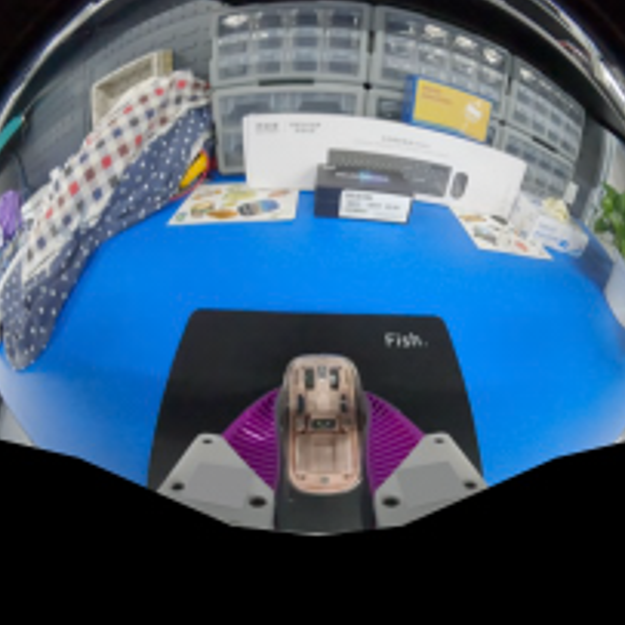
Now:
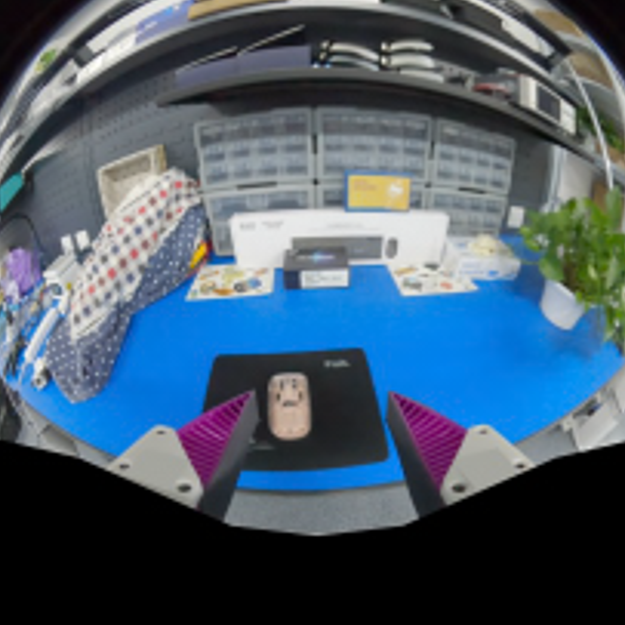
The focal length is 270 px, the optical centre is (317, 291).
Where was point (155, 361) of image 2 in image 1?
[107, 313]
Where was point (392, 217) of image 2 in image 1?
[465, 145]
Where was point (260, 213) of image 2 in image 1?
[287, 114]
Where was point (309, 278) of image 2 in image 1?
[352, 203]
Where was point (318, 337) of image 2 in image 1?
[369, 291]
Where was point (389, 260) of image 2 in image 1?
[453, 200]
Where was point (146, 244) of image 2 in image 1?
[124, 150]
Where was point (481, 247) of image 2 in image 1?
[556, 210]
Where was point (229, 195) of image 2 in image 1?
[247, 92]
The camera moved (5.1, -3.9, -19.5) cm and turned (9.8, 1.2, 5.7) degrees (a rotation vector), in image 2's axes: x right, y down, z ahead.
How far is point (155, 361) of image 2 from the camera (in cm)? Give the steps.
Match in image 1: (107, 313)
Lens distortion: too large to triangulate
Estimated depth ~ 43.3 cm
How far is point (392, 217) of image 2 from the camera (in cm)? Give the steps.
Match in image 1: (465, 145)
Lens distortion: too large to triangulate
Estimated depth ~ 60.6 cm
